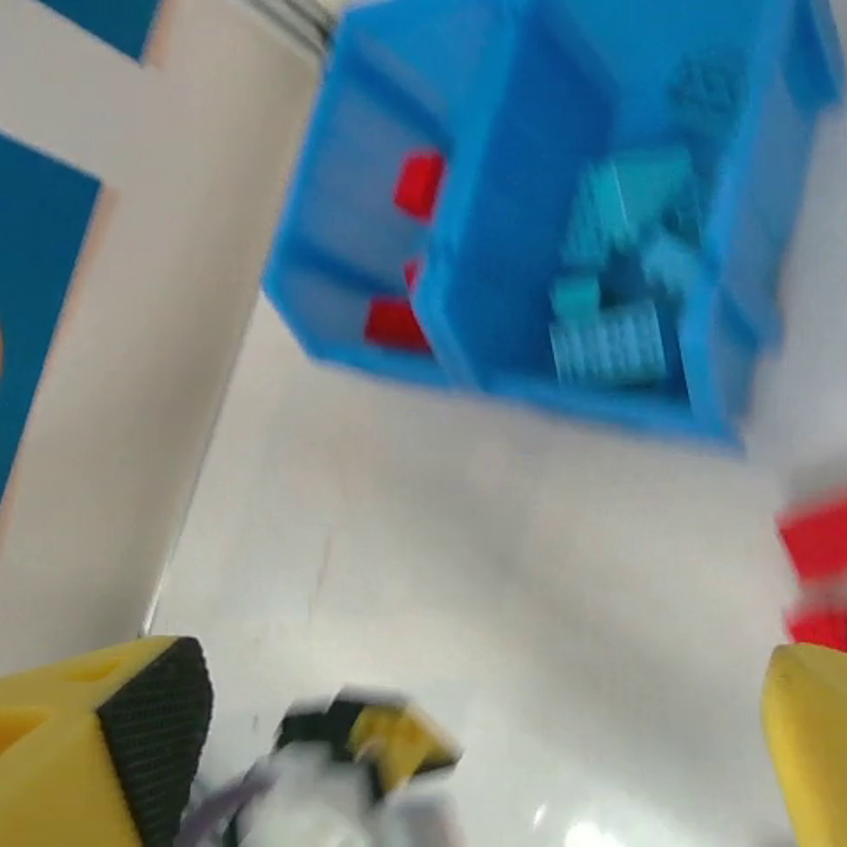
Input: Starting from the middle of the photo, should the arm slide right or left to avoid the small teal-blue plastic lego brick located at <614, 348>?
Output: Left.
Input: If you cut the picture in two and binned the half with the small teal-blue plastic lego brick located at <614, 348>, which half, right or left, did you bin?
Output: Right.
